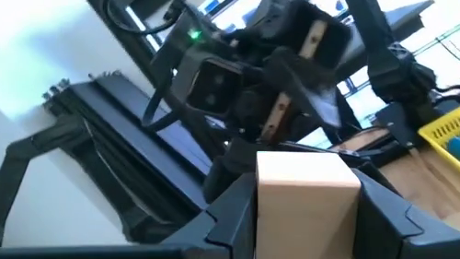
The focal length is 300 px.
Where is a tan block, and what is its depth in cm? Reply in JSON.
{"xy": [304, 208], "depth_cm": 9.0}
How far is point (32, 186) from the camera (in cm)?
254.4
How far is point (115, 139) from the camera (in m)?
2.519
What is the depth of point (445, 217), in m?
0.389
